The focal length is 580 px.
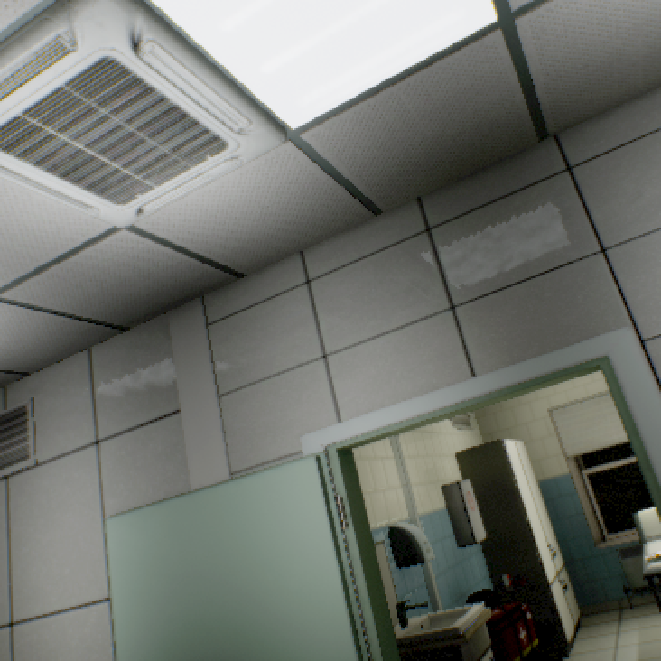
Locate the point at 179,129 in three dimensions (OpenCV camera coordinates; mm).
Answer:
(-582, -796, 2304)

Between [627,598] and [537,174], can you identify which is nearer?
[537,174]

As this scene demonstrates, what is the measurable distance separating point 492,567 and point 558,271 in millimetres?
4191

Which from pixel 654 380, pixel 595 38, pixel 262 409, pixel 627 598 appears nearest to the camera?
pixel 595 38

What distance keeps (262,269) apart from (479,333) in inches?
58.8

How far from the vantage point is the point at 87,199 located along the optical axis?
262 cm

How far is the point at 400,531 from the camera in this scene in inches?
169

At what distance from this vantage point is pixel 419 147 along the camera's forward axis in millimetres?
2824

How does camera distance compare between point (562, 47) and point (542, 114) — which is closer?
point (562, 47)

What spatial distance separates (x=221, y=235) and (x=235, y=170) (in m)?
0.59

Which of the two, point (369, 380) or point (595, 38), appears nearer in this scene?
point (595, 38)

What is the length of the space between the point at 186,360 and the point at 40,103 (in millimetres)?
2074

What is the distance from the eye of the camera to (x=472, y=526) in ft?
18.0

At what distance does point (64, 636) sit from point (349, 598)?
2.14 m

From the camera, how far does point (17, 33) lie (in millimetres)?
1855

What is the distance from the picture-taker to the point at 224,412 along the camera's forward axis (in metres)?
3.69

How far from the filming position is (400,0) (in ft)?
6.49

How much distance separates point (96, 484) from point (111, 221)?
82.1 inches

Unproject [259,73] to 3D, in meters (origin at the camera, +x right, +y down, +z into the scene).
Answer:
(-0.26, -0.98, 2.18)

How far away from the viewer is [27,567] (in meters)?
4.26

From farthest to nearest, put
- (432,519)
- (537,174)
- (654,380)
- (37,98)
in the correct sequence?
(432,519) > (537,174) > (654,380) > (37,98)

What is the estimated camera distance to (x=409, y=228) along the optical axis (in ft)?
10.8

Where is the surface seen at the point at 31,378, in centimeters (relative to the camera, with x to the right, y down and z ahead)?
(-225, 35, 464)
